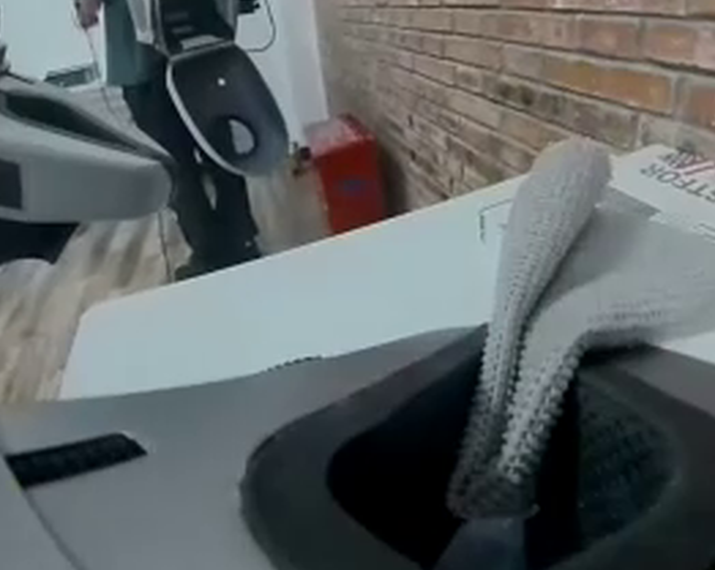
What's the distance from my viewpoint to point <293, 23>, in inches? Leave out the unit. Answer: 88.0
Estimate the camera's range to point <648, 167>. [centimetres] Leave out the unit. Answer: 33.4
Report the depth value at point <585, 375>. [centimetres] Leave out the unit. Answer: 7.8
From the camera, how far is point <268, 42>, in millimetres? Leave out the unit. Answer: 2303
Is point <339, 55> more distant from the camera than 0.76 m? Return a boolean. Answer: true
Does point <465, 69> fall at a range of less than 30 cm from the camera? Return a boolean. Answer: false
